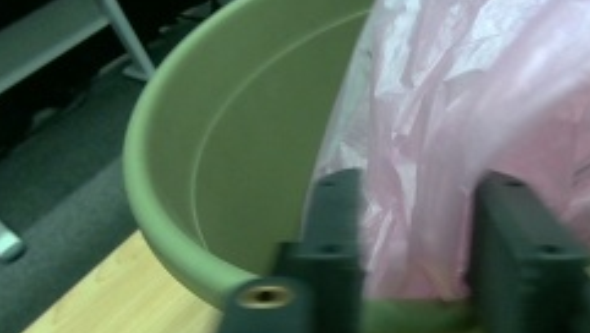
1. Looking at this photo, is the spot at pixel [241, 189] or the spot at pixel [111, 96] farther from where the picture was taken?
The spot at pixel [111, 96], I'd say.
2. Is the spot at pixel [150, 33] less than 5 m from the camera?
Yes.
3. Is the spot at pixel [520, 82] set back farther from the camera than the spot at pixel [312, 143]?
No.
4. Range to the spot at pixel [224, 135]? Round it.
0.24 m.
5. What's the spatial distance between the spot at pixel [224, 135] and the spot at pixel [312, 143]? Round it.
Around 0.05 m, point to point.
